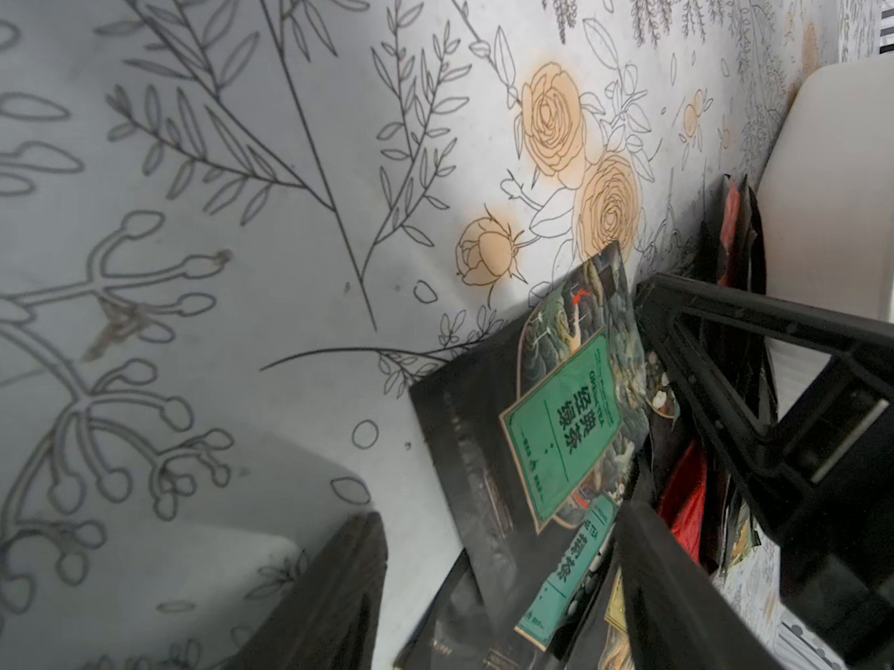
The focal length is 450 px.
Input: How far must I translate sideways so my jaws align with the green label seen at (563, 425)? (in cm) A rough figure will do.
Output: It comes to 2 centimetres right.
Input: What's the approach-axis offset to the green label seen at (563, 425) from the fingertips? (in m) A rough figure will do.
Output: 0.04 metres along the approach axis.
